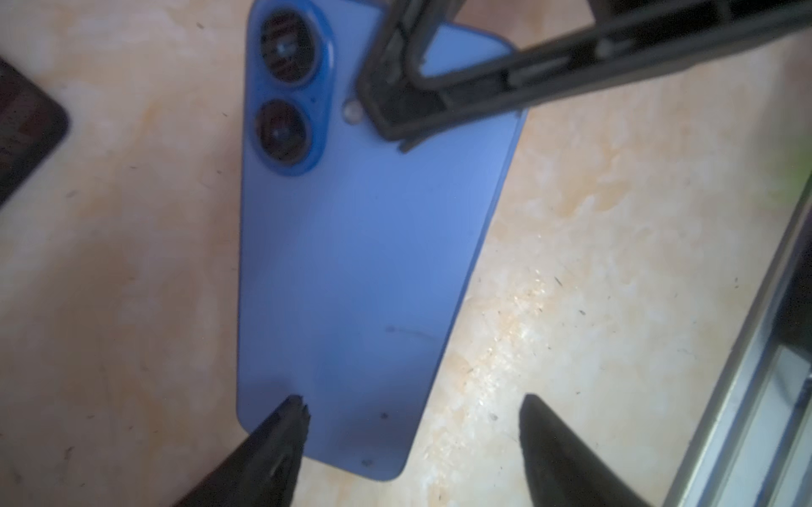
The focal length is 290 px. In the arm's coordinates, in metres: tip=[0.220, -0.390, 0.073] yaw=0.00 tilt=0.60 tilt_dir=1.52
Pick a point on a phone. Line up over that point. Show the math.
Phone: pixel (365, 220)
Going straight down, the gripper lands at: (405, 365)
Error right in the image ≈ -0.013 m
Error up in the image ≈ 0.057 m
Image right, in the arm's axes = (cos(yaw), sin(yaw)) = (cos(0.00), sin(0.00)) = (1.000, 0.000)
Image up, in the arm's axes = (-sin(yaw), cos(yaw)) = (0.000, 1.000)
Move = error right × image right + error up × image up = -0.013 × (1.000, 0.000) + 0.057 × (0.000, 1.000) = (-0.013, 0.057) m
New position = tip + move = (0.220, -0.390) + (-0.013, 0.057) = (0.207, -0.333) m
Length of the move = √((-0.013)² + 0.057²) = 0.058 m
Lined up before moving (within 0.02 m)? 0.058 ≥ 0.02, so no
